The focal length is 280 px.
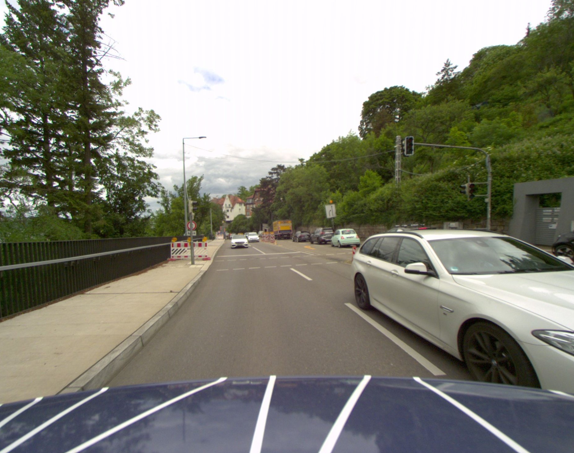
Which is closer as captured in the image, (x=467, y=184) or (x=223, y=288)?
(x=223, y=288)

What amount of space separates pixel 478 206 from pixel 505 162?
322 centimetres

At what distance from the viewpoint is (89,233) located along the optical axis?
13.4 metres

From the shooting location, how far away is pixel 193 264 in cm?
1366

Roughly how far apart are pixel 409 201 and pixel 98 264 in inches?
753

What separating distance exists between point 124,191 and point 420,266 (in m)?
16.7

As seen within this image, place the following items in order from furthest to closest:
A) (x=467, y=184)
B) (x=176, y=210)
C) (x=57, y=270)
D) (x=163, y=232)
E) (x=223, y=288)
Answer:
(x=163, y=232) → (x=176, y=210) → (x=467, y=184) → (x=223, y=288) → (x=57, y=270)

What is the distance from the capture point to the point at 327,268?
11871 mm

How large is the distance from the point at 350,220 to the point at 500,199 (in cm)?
1567

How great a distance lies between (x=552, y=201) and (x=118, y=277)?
66.2 feet

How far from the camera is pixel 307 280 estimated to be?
9.37 metres

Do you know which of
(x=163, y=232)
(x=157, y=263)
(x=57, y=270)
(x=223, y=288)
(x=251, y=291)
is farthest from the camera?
(x=163, y=232)

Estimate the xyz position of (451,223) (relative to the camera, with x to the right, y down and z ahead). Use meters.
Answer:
(9.79, -0.18, 17.36)

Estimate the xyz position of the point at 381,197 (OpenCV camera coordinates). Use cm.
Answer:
(812, -250, 2500)

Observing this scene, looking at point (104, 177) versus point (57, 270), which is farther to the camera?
point (104, 177)

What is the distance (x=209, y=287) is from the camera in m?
8.78

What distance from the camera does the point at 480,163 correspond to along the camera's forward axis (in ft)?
57.1

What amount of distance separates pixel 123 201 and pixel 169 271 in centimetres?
687

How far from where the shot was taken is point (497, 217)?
624 inches

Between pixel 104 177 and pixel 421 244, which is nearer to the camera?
pixel 421 244

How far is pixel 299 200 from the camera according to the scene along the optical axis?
52.5m

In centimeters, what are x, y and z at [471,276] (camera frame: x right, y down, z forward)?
(247, 68, 389)

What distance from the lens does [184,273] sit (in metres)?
11.7
